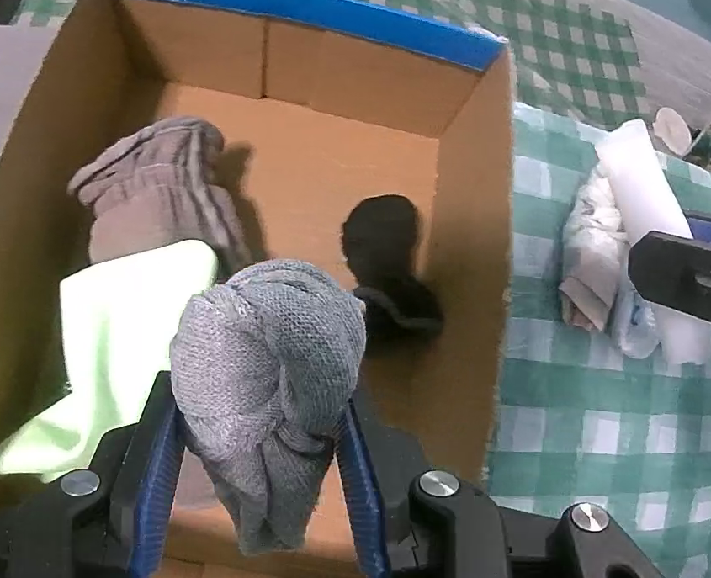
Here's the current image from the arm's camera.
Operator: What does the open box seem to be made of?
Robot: Cardboard
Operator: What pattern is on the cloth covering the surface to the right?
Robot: Green and white checks
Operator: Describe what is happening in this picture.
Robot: A gripper holds a bundled grey knitted item over an open box that has other fabric items inside.
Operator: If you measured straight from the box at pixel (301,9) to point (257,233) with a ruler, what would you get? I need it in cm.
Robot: Point (257,233) lies at a distance from the box at pixel (301,9) of about 13.6 centimetres.
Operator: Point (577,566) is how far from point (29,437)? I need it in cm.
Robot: The distance separating point (29,437) and point (577,566) is roughly 24.1 centimetres.
